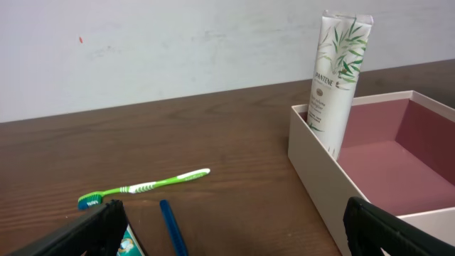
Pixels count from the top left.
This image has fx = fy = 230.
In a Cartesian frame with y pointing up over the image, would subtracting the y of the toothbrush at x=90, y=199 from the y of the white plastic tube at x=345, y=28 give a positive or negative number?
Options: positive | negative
positive
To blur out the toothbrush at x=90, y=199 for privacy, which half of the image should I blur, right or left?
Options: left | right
left
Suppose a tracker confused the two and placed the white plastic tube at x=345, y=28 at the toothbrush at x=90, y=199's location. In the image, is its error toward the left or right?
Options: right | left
left
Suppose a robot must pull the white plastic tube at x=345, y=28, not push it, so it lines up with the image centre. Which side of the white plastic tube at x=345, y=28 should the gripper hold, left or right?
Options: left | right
left
